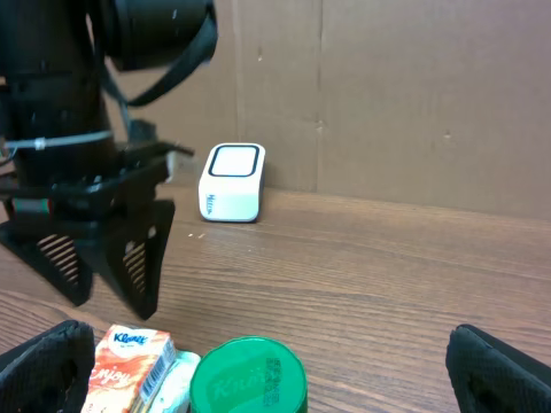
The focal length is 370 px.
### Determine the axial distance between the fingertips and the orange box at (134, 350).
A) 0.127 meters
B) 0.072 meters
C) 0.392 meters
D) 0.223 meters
A) 0.127 meters

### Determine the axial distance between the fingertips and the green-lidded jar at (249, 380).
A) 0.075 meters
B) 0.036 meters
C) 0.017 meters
A) 0.075 meters

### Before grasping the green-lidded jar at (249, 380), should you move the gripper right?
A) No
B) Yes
A) No

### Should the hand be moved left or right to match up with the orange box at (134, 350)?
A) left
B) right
A) left

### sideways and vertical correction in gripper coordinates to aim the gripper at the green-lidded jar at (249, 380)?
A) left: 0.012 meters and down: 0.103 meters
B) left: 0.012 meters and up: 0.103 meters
A) left: 0.012 meters and down: 0.103 meters

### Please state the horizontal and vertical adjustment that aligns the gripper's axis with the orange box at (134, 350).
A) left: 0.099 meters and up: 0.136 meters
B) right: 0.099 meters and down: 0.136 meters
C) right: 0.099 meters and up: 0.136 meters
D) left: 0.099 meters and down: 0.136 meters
D) left: 0.099 meters and down: 0.136 meters

